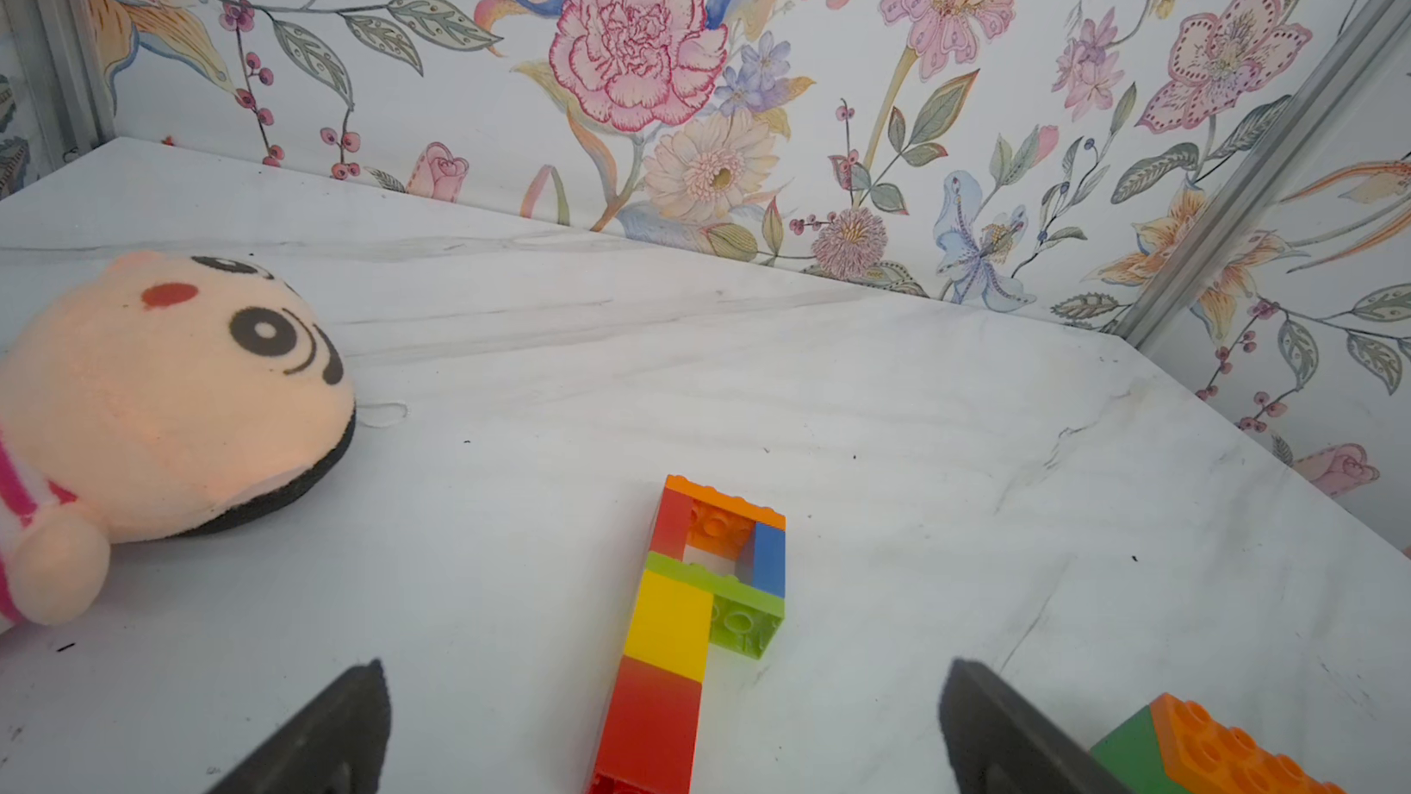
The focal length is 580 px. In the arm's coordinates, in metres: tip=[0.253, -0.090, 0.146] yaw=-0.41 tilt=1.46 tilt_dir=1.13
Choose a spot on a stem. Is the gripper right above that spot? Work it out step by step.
Stem: at (649, 752)
Going straight down, the gripper lands: below the picture
Gap right in the picture: about 0.023 m
Gap up in the picture: about 0.042 m
Picture right, in the arm's axes = (cos(yaw), sin(yaw)) = (cos(-0.41), sin(-0.41)) = (0.917, -0.399)
Picture up, in the arm's axes = (-sin(yaw), cos(yaw)) = (0.399, 0.917)
Move = gap right * picture right + gap up * picture up = 0.023 * (0.917, -0.399) + 0.042 * (0.399, 0.917) = (0.038, 0.029) m
New position = tip + move = (0.253, -0.090) + (0.038, 0.029) = (0.291, -0.061) m
Distance to move = sqrt(0.038^2 + 0.029^2) = 0.048 m
Lined up (within 0.02 m)? 0.048 >= 0.02, so no
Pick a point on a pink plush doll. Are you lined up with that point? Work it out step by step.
Pink plush doll: at (71, 439)
Going straight down, the gripper lands: below the picture
Gap right in the picture: about -0.175 m
Gap up in the picture: about 0.089 m
Picture right, in the arm's axes = (cos(yaw), sin(yaw)) = (cos(-0.41), sin(-0.41)) = (0.917, -0.399)
Picture up, in the arm's axes = (-sin(yaw), cos(yaw)) = (0.399, 0.917)
Move = gap right * picture right + gap up * picture up = -0.175 * (0.917, -0.399) + 0.089 * (0.399, 0.917) = (-0.125, 0.151) m
New position = tip + move = (0.253, -0.090) + (-0.125, 0.151) = (0.128, 0.061) m
Distance to move = sqrt((-0.125)^2 + 0.151^2) = 0.196 m
Lined up (within 0.02 m)? 0.196 >= 0.02, so no
